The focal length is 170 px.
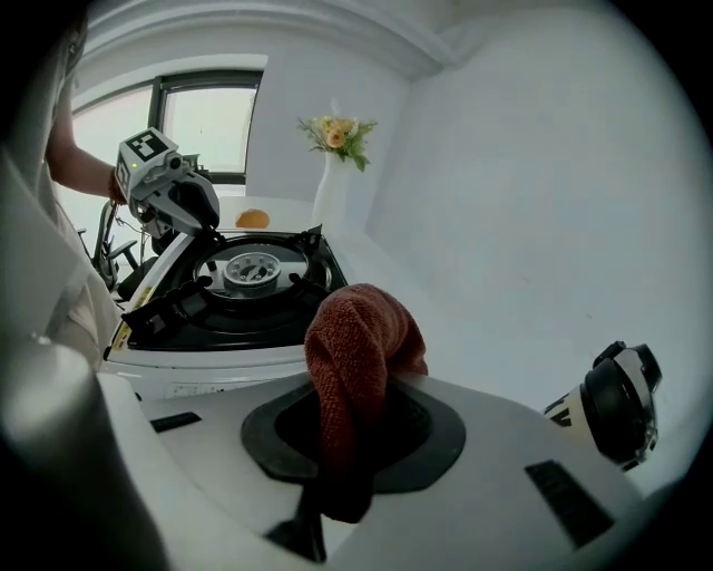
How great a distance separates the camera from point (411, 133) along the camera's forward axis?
868 millimetres

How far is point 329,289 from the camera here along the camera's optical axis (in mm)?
184

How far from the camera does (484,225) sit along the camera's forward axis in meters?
0.589

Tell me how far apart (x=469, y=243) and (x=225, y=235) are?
84.7 cm

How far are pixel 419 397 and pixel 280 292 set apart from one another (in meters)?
0.139

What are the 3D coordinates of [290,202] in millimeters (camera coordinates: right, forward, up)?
(-302, 719, 385)

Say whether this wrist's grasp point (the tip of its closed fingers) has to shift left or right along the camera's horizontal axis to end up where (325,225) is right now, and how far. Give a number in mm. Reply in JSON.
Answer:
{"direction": "left", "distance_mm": 76}

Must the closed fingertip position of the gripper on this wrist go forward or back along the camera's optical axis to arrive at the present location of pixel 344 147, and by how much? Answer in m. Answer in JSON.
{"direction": "forward", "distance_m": 0.207}

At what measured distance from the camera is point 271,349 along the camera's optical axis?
108 mm

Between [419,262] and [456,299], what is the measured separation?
0.308 metres

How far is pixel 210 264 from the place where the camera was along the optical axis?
0.538 ft

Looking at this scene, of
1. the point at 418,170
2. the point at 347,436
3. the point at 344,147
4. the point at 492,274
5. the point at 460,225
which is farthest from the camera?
the point at 418,170

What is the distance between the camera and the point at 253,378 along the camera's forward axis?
0.090 metres

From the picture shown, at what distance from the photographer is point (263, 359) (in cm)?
10.1

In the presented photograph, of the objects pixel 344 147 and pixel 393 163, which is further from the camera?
pixel 393 163

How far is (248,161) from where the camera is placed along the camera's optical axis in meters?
0.881

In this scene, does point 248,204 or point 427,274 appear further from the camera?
point 427,274

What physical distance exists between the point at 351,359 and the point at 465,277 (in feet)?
2.641

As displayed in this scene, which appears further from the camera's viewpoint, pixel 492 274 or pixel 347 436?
pixel 492 274

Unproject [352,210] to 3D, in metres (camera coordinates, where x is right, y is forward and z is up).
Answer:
(-0.015, 1.320, 0.611)

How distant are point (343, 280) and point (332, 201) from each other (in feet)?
1.048

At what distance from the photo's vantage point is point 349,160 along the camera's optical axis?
1.160 feet

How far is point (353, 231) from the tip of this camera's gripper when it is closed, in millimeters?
555

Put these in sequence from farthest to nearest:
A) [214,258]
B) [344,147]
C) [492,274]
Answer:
[492,274] → [344,147] → [214,258]

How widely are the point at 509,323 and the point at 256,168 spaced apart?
64.78 inches

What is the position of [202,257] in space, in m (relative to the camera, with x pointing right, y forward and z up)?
(-0.186, 0.163, 0.033)

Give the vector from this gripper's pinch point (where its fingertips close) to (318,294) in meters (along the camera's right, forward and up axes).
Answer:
(-0.030, 0.062, 0.042)
